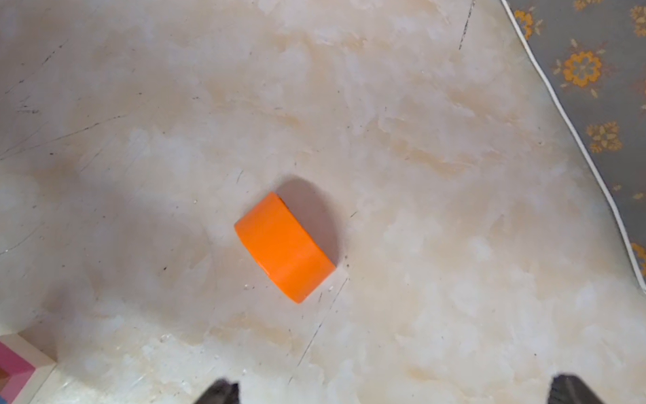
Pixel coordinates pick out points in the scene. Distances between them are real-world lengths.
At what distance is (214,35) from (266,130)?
0.080m

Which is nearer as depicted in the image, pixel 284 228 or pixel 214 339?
pixel 284 228

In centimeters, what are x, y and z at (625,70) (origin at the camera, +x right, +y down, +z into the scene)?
(19.8, -8.0, 26.7)

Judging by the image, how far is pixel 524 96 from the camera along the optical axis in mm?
318

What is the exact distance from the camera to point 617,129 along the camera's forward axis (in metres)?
0.273

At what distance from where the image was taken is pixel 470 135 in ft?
1.041

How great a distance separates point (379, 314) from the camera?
0.304 metres

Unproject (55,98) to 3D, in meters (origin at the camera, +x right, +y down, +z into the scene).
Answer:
(-0.182, -0.069, 0.343)

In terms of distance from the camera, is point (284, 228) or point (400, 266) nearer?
point (284, 228)

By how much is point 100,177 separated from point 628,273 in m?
0.365

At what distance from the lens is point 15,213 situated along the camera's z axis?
331 millimetres

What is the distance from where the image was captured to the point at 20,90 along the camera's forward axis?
1.133ft

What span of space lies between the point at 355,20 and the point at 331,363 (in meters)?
0.227

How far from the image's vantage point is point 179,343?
0.310m

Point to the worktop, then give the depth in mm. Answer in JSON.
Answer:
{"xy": [87, 73], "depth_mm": 344}

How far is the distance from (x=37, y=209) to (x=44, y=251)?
0.027 m

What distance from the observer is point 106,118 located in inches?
13.31
